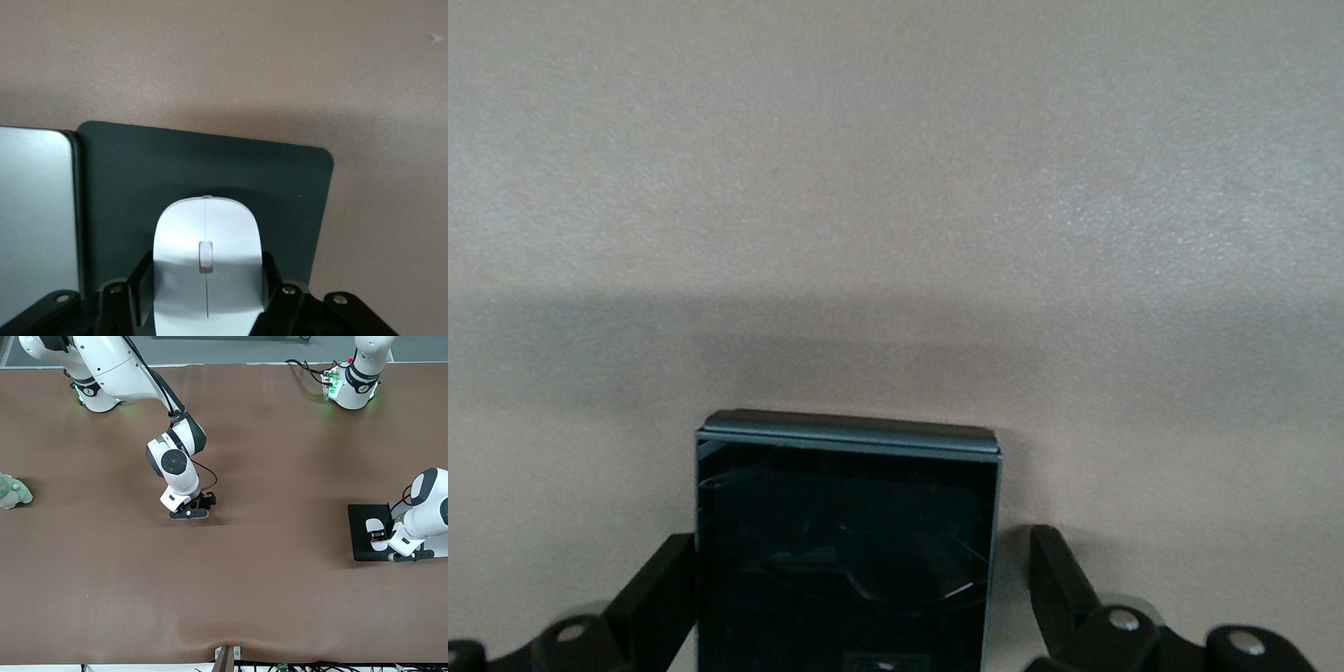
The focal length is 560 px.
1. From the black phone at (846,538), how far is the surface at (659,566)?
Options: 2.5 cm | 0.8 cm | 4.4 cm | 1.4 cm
4.4 cm
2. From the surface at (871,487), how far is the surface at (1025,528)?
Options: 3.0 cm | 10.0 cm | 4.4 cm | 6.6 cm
4.4 cm
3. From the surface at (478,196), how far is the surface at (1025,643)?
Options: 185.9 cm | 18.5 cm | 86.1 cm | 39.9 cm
18.5 cm
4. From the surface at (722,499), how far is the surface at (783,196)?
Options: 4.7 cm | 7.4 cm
7.4 cm
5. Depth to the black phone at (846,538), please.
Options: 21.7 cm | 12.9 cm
12.9 cm
